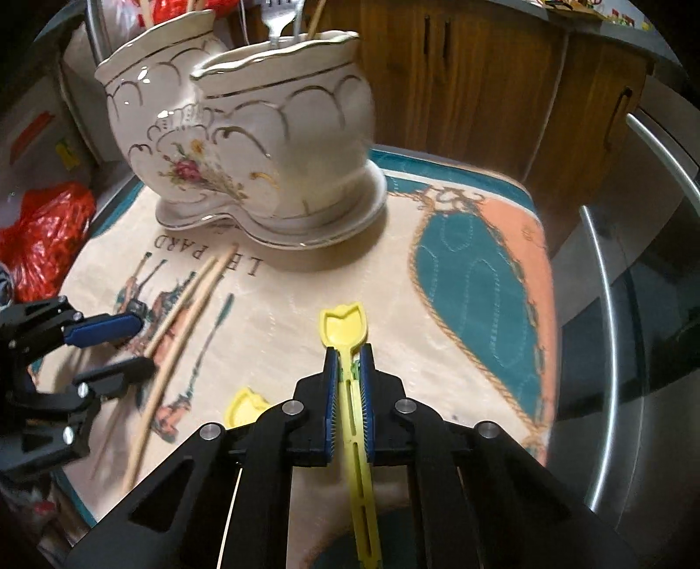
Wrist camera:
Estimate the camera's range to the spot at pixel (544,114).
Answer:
57.7 cm or so.
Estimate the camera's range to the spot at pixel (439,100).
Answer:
72.7 cm or so.
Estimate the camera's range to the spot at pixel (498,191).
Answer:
18.8 cm or so.
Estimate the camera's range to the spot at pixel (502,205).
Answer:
17.6 cm or so.
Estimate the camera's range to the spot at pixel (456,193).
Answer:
18.5 cm or so.
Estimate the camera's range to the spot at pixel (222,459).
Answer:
5.9 cm or so.
